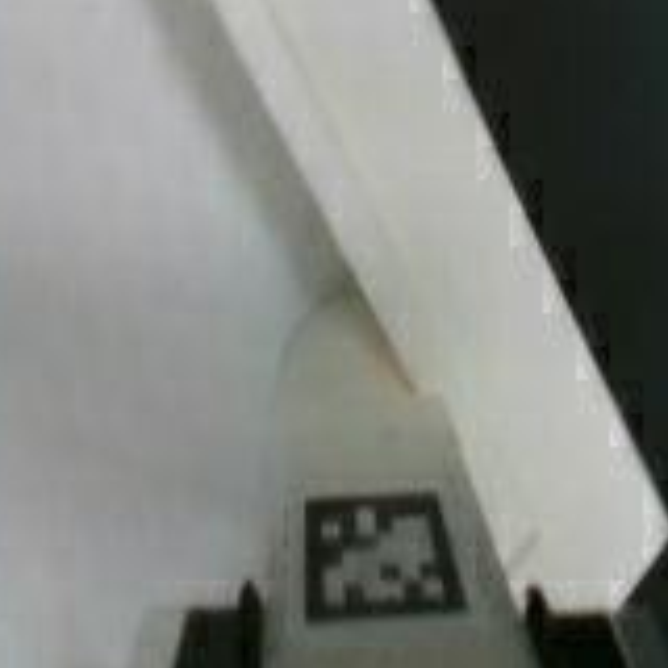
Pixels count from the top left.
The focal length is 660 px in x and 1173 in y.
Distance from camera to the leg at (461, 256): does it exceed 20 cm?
no

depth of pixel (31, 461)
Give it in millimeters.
I'd say 155 mm.

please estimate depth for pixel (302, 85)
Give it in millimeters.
Maybe 111 mm.

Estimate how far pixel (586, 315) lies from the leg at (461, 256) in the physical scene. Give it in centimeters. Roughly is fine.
Straight line: 5 cm.

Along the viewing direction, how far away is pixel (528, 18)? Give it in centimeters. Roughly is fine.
Depth: 14 cm.

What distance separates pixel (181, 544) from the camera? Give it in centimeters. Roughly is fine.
Estimated at 16 cm.

